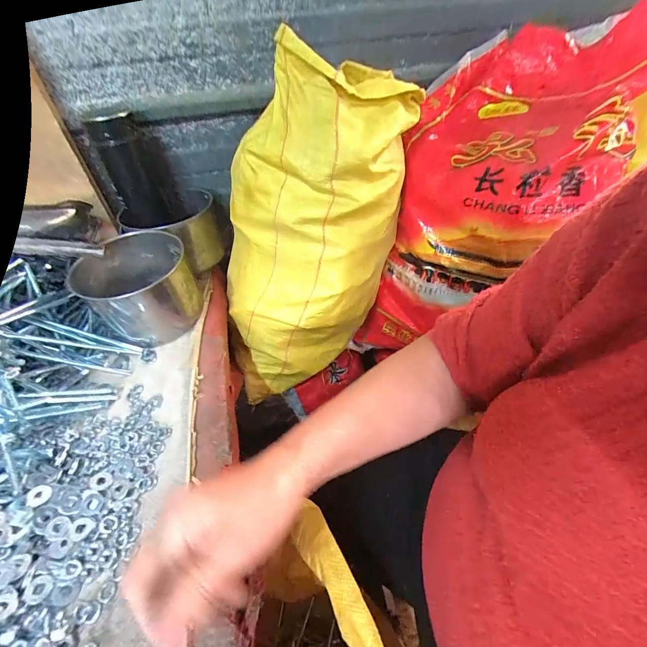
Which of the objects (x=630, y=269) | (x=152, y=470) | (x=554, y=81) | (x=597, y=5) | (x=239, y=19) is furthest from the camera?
(x=597, y=5)

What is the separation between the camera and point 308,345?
1.750 feet

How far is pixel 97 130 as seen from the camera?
15.86 inches

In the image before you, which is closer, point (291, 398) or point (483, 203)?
point (483, 203)

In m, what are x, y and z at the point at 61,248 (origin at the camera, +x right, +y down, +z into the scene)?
(-0.290, -0.084, 0.382)

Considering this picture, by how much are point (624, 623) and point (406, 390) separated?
186 mm

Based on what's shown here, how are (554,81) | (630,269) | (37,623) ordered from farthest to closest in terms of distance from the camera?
(554,81) > (37,623) > (630,269)

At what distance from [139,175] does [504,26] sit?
58.3cm

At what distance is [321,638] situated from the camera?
0.52m

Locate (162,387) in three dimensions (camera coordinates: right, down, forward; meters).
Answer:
(-0.190, 0.075, 0.406)

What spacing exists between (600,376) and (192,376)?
375mm

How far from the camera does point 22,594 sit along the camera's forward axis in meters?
0.26

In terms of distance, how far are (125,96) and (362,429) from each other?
19.77 inches

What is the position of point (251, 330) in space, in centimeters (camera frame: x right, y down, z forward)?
(-10.9, 1.0, 52.1)

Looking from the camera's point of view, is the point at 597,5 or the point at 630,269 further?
the point at 597,5

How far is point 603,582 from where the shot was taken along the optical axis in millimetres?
155

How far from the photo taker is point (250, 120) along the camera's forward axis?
49.5cm

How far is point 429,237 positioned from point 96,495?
48.1 cm

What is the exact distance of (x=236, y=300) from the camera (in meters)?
0.52

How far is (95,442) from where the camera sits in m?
0.35

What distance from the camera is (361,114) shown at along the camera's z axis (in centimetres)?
40.1

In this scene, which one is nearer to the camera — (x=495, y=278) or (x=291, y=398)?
(x=495, y=278)

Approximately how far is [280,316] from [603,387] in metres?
0.38
